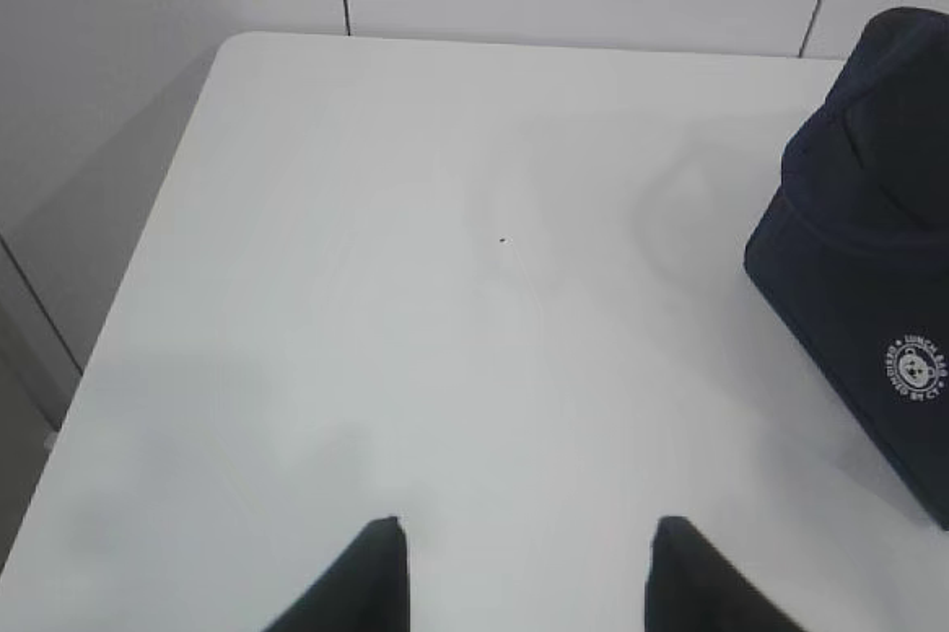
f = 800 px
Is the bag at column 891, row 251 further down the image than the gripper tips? No.
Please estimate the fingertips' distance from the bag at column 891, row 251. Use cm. 29.0 centimeters.
